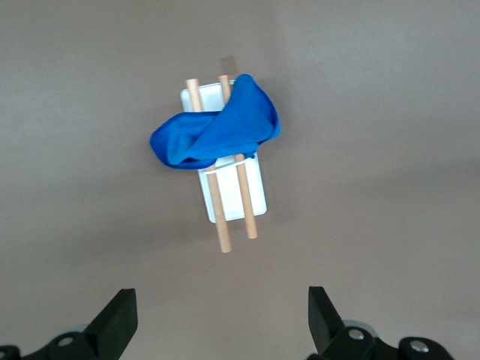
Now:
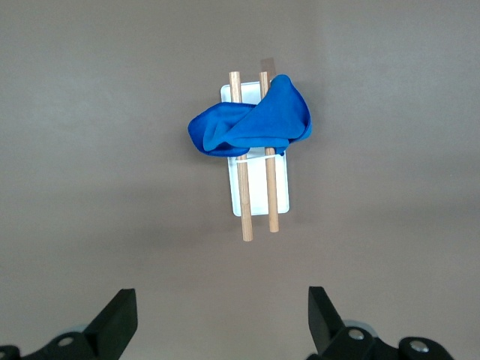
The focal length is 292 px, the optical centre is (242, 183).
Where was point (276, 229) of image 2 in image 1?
[254, 236]
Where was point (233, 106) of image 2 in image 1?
[195, 116]
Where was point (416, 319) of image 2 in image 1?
[400, 300]
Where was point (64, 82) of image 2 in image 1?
[7, 100]
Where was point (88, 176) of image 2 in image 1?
[49, 199]
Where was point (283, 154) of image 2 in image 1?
[254, 156]
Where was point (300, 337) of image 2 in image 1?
[291, 332]
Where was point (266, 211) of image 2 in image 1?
[243, 216]
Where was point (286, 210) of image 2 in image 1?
[264, 211]
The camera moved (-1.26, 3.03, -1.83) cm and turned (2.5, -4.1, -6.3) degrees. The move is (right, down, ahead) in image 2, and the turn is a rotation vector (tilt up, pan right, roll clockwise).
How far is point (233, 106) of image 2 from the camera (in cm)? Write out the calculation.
Same point in image 1: (195, 116)
Lens distortion: small
Corrected for the turn = (195, 116) rotated by (-2.5, 4.1, 6.3) degrees = (223, 126)
Parallax in y = 126 - 106 = 20 px
Pixels from centre = 126 - 183 = -57 px
Depth = (focal length * move down - pixels from centre * move ahead) / parallax = (292 * 3.03 - (-57) * (-1.83)) / 20 = (884.76 - 104.31) / 20 = 780.45 / 20 = 39.0 cm
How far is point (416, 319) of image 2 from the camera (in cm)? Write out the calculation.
Same point in image 1: (400, 300)
Lens distortion: small
Corrected for the turn = (400, 300) rotated by (-2.5, 4.1, 6.3) degrees = (416, 339)
Parallax in y = 339 - 319 = 20 px
Pixels from centre = 339 - 183 = 156 px
Depth = (focal length * move down - pixels from centre * move ahead) / parallax = (292 * 3.03 - 156 * (-1.83)) / 20 = (884.76 - (-285.48)) / 20 = 1170.24 / 20 = 58.5 cm
